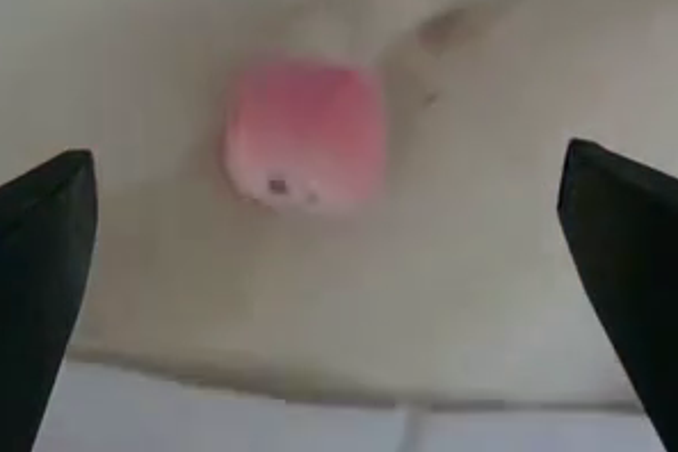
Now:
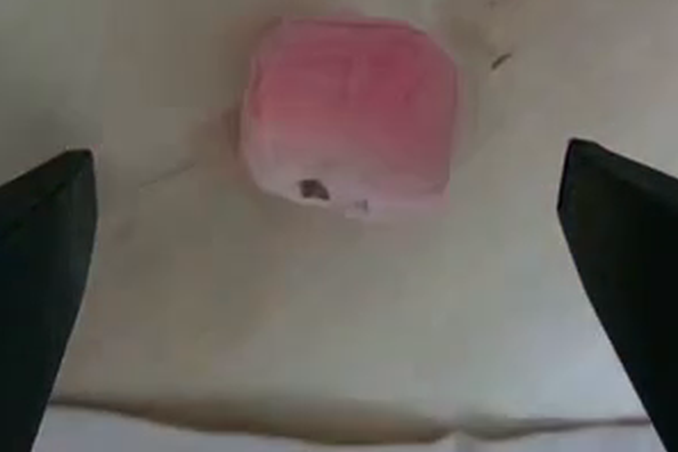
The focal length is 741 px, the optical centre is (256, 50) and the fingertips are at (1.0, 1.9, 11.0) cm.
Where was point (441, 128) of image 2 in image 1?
[384, 144]
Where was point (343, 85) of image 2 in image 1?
[303, 109]
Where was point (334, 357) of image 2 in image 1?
[303, 332]
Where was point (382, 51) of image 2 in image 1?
[335, 86]
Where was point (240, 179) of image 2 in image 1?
[224, 185]
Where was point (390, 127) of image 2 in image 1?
[333, 138]
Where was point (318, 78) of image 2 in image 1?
[282, 105]
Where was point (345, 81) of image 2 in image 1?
[305, 106]
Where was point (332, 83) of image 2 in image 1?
[293, 108]
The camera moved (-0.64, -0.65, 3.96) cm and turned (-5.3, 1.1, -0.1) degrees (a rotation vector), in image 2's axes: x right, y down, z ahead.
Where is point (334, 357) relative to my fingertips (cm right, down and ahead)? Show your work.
In image 1: (303, 332)
Lens distortion: small
Without the rotation = (303, 332) rotated by (5.3, -1.1, 0.1) degrees = (287, 256)
Parallax in y = 256 - 357 = -101 px
Pixels from centre = 256 - 50 = 206 px
Depth = (focal length * move down - pixels from centre * move ahead) / parallax = (741 * (-0.65) - 206 * 3.96) / (-101) = (-481.65 - 815.76) / (-101) = -1297.41 / (-101) = 12.8 cm
Right of the camera = (x - centre x) * depth / focal length = (334 - 256) * 12.8 / 741 = 1.3 cm
Down from the camera = (y - centre y) * depth / focal length = (357 - 50) * 12.8 / 741 = 5.3 cm
From the fingertips = (right, down, depth) - fingertips = (1.3, 5.3, 12.8) - (1.0, 1.9, 11.0) = (0.3, 3.4, 1.8) cm
Would closing now pinch that exact spot? no
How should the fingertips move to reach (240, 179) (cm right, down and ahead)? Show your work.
In image 1: (224, 185)
Lens distortion: small
Without the rotation = (224, 185) rotated by (5.3, -1.1, 0.1) degrees = (210, 115)
Parallax in y = 115 - 179 = -64 px
Pixels from centre = 115 - 50 = 65 px
Depth = (focal length * move down - pixels from centre * move ahead) / parallax = (741 * (-0.65) - 65 * 3.96) / (-64) = (-481.65 - 257.4) / (-64) = -739.05 / (-64) = 11.5 cm
Right of the camera = (x - centre x) * depth / focal length = (240 - 256) * 11.5 / 741 = -0.2 cm
Down from the camera = (y - centre y) * depth / focal length = (179 - 50) * 11.5 / 741 = 2.0 cm
From the fingertips = (right, down, depth) - fingertips = (-0.2, 2.0, 11.5) - (1.0, 1.9, 11.0) = (-1.2, 0.1, 0.5) cm
Would closing now pinch that exact spot? yes
